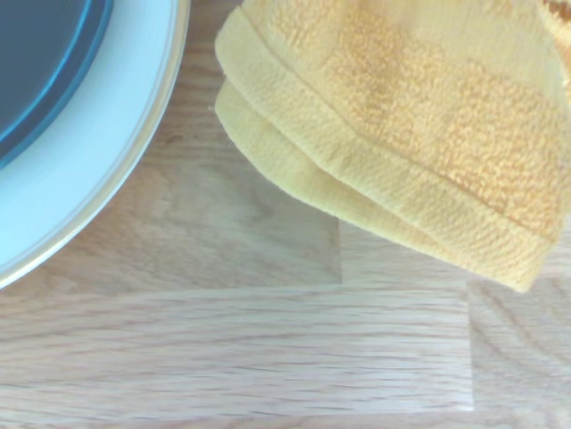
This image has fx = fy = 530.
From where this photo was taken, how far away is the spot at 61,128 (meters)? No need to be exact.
0.21m from the camera.
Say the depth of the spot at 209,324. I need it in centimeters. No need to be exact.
Its depth is about 21cm.
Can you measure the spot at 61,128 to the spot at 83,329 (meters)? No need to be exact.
0.08m or so.
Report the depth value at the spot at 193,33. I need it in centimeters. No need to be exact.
22cm, roughly.
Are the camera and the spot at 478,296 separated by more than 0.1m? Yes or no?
yes
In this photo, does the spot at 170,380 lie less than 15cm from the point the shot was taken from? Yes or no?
no
